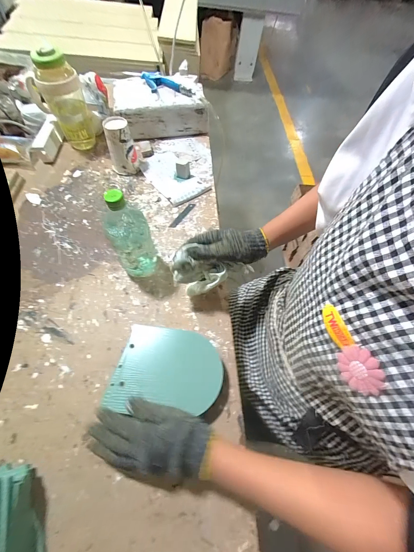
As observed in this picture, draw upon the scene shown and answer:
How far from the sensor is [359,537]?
237 mm

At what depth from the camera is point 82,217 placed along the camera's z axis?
64.9 cm

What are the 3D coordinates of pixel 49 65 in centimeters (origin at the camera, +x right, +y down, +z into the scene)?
(-40.8, -54.6, 62.8)

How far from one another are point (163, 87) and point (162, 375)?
2.911ft

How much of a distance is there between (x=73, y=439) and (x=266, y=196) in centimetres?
195.1

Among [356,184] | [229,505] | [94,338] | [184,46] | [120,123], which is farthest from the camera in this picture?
[184,46]

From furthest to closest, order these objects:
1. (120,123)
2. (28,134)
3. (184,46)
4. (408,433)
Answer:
(184,46)
(28,134)
(120,123)
(408,433)

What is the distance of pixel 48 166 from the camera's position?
2.482 ft

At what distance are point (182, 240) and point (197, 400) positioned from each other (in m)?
0.362

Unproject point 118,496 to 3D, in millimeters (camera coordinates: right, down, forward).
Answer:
(-134, 335, 369)

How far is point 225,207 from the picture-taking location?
1.793 meters

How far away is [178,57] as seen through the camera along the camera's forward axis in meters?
1.538

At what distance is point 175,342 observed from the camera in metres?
0.459

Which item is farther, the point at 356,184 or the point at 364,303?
the point at 356,184

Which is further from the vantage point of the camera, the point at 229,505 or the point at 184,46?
the point at 184,46

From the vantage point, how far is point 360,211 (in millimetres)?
216

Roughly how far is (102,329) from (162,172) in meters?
0.495

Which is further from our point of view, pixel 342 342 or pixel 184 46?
pixel 184 46

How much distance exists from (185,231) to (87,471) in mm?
505

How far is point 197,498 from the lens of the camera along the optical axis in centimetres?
36.9

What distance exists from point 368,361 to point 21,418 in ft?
1.744

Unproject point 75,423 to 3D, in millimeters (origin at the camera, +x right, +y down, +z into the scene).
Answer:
(-224, 251, 413)

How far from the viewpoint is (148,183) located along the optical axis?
28.16 inches
